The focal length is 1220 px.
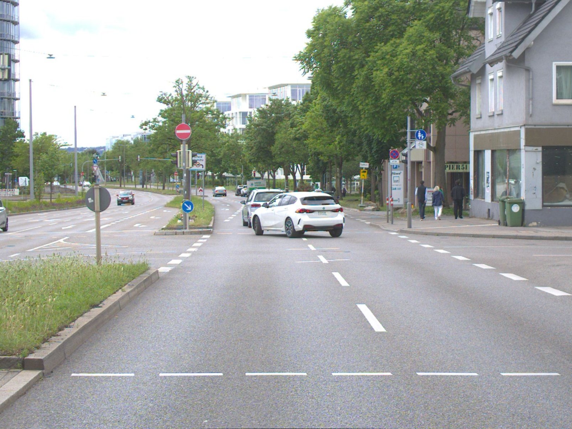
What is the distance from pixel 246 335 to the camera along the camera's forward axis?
1274cm

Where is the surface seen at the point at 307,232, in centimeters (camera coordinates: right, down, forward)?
(67, 58, 3879)

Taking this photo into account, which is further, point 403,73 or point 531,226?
point 403,73

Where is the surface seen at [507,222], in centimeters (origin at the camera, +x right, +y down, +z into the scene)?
(835, 30, 4621)

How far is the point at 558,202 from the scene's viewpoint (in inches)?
1729

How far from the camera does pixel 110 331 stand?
12.9 metres

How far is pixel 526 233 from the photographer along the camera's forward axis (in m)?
38.0

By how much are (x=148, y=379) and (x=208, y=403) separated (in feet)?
4.60

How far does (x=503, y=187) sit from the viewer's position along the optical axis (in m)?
50.1

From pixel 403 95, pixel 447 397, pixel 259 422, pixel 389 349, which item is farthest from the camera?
pixel 403 95

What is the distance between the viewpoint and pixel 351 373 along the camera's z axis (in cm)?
1037

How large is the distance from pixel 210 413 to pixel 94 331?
384cm

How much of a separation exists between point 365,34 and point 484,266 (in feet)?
124

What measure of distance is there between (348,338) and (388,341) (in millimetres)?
445

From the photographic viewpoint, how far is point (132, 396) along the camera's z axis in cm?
909

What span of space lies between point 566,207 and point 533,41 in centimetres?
598

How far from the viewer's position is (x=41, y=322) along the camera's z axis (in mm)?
11290

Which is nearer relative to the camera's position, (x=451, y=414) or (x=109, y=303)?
(x=451, y=414)

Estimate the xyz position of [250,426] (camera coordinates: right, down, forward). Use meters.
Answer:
(-0.23, 1.37, 7.97)

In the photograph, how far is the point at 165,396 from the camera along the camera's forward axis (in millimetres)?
9111

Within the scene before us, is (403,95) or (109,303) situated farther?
(403,95)

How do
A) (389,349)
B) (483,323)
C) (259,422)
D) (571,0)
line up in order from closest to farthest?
(259,422) < (389,349) < (483,323) < (571,0)

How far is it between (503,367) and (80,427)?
4.24 meters
